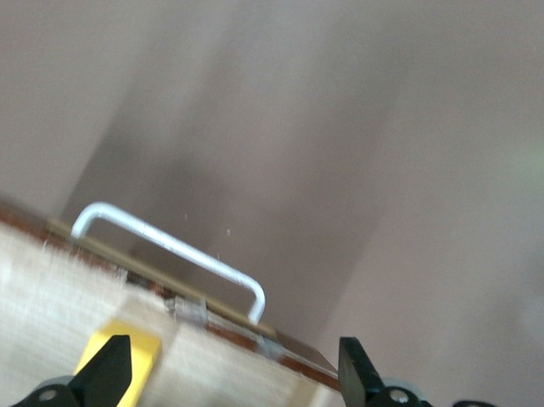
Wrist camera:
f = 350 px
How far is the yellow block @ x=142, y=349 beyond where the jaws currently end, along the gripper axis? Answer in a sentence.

To be level with the yellow block @ x=142, y=349, the gripper must still advance 12.0 cm.

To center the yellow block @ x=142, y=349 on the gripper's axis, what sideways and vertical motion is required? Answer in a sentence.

The alignment correction needed for the yellow block @ x=142, y=349 in the end effector's frame is 8.4 cm left and 5.3 cm down.

